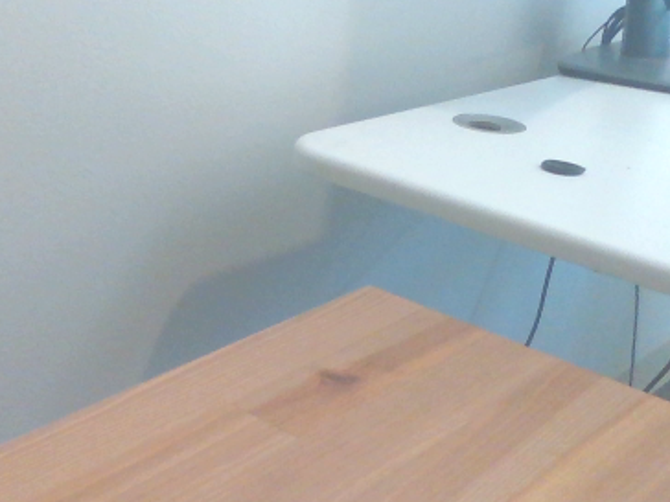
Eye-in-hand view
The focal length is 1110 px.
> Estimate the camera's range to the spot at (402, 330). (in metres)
0.663 meters.
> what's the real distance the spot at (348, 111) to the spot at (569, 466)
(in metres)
0.592 meters.
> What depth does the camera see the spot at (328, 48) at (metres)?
1.017 meters.
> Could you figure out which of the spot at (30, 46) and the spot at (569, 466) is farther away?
The spot at (30, 46).
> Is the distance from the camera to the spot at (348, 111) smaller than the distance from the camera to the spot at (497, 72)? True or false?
True.
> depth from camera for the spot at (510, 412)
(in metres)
0.584 meters.
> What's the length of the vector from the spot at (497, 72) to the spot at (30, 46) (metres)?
0.650 meters.
